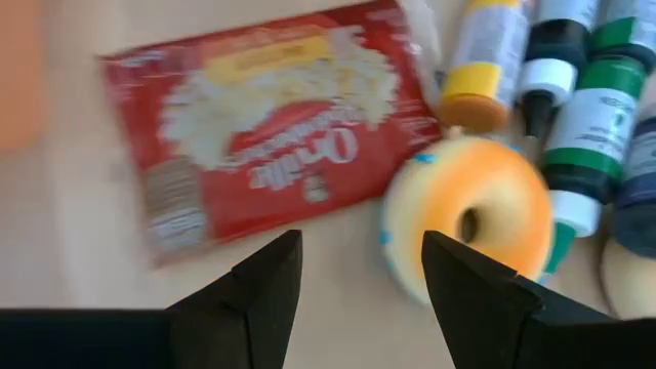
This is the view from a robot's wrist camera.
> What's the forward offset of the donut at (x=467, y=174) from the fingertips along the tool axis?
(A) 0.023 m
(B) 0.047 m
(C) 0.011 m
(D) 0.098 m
B
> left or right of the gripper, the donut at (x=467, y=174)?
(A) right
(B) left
A
